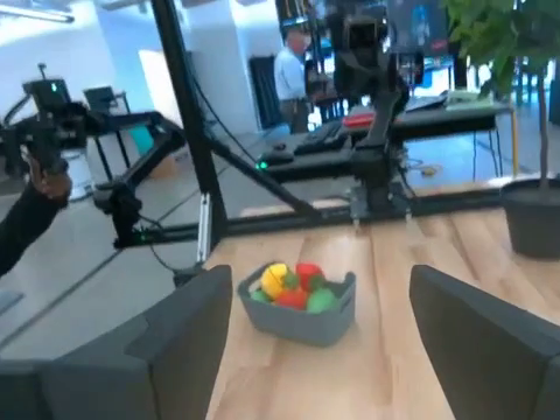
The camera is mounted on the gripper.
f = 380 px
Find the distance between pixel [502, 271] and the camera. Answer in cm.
54.3
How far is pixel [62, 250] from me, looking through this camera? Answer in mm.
3493
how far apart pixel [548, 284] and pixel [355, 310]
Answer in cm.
26.2
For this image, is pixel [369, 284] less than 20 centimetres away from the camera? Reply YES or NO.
NO.
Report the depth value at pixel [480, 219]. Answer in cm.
71.0
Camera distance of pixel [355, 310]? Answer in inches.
20.5
